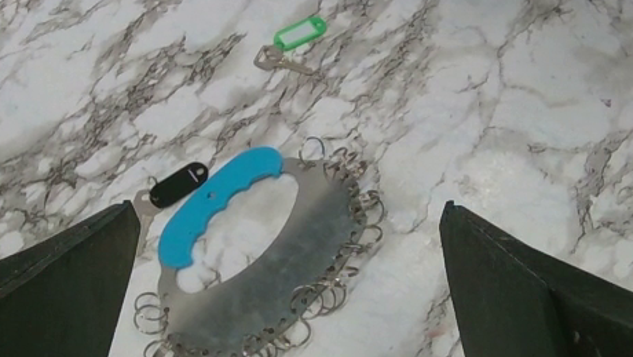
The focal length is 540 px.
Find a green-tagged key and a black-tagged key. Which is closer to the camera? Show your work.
Green-tagged key: at (311, 28), depth ≈ 47.5 cm
Black-tagged key: at (183, 182), depth ≈ 41.4 cm
Depths: 41.4 < 47.5
Closer to the camera: black-tagged key
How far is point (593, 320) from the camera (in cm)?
7.4
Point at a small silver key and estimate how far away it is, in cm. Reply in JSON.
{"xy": [269, 58], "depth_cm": 46.6}
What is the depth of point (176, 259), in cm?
38.5
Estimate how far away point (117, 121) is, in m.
0.453
